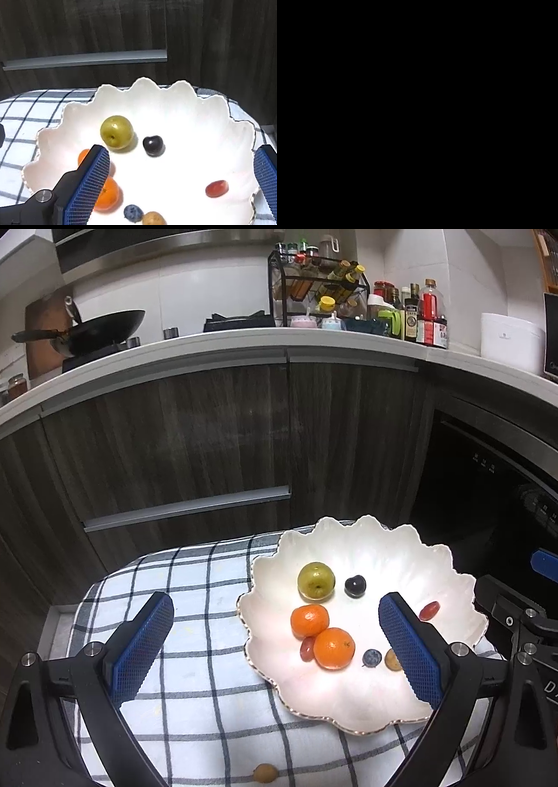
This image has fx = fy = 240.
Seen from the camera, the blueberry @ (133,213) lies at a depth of 26 cm.
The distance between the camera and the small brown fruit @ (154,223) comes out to 24 cm.
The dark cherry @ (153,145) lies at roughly 33 cm from the camera.
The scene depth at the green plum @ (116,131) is 33 cm.
